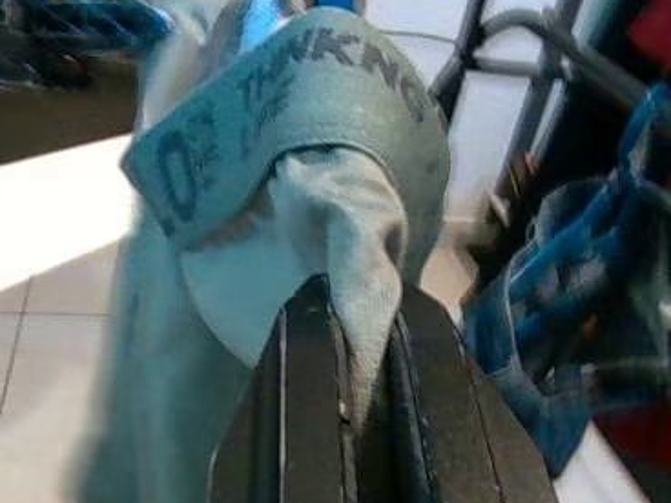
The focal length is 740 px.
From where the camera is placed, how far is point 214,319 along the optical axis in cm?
14.4

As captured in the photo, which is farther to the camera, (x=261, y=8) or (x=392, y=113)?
(x=261, y=8)

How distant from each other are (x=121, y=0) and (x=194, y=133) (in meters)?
0.22

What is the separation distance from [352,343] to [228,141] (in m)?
0.07

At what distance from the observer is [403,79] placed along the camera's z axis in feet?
0.40

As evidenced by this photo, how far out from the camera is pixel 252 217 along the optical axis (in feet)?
0.43

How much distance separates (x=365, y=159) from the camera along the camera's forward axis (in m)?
0.11

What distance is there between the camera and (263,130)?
125 mm

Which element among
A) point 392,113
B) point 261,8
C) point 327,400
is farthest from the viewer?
point 261,8

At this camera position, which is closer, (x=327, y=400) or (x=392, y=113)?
(x=327, y=400)

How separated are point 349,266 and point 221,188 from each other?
0.195 ft

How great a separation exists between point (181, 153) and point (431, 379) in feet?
0.30

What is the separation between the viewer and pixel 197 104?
14.7 centimetres

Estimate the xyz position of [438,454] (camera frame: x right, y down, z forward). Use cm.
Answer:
(1.0, 1.9, 7.1)

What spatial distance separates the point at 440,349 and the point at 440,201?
1.86 inches

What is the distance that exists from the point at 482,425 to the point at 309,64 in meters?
0.07

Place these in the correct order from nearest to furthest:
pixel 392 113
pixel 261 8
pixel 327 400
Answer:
pixel 327 400
pixel 392 113
pixel 261 8

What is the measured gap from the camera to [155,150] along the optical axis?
0.16 meters

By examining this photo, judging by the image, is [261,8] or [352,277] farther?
[261,8]

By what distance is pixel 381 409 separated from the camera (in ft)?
0.26

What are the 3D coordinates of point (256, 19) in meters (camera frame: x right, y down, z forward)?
(-0.019, -0.056, 0.175)

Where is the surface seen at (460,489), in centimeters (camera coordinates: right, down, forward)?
(1.1, 2.1, 6.9)

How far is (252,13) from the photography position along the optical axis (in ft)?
0.58
